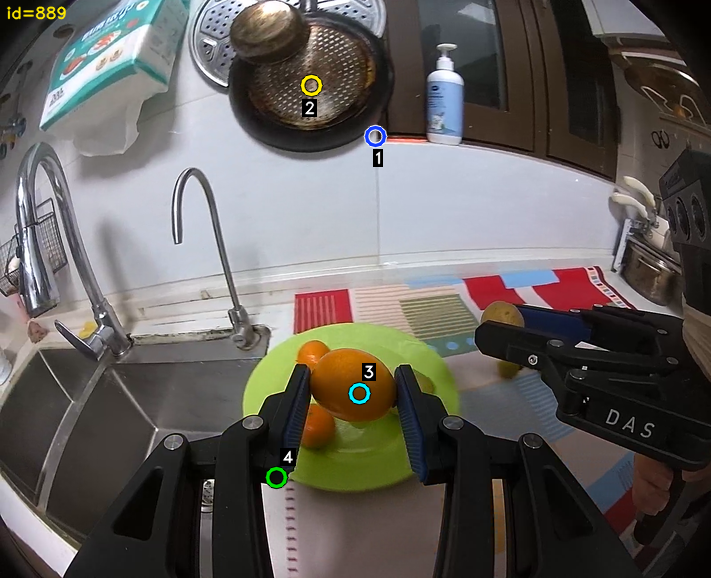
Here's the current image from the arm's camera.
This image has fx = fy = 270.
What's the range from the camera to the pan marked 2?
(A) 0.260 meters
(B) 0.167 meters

(A) 0.260 meters

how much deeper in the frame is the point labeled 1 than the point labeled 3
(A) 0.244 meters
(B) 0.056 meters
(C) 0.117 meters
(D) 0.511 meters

(A) 0.244 meters

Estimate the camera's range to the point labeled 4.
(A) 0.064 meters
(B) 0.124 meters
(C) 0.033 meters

(A) 0.064 meters

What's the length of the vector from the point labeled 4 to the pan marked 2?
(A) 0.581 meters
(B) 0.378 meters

(B) 0.378 meters

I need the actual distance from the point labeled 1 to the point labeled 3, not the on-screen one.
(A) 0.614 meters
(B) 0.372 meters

(B) 0.372 meters

